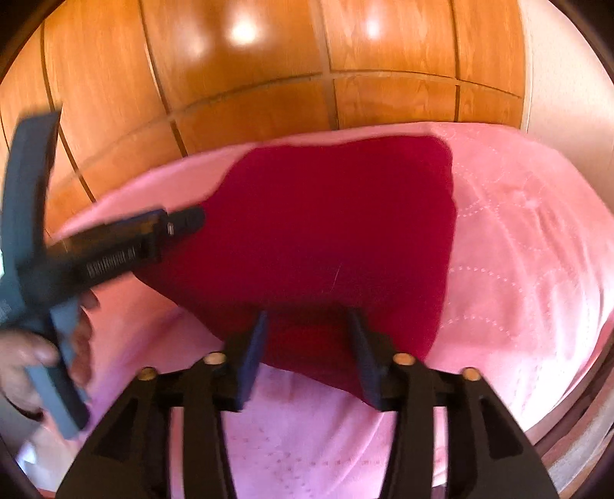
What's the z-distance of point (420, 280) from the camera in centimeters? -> 12.3
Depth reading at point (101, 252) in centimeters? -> 8.7
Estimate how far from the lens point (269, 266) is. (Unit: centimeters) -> 13.8
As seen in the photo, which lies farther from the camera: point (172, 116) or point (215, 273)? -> point (172, 116)
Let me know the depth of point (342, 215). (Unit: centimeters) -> 15.2
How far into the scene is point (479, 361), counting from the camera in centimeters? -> 13.1
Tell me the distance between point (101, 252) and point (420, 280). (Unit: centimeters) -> 17.2
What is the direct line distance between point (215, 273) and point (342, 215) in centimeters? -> 8.9
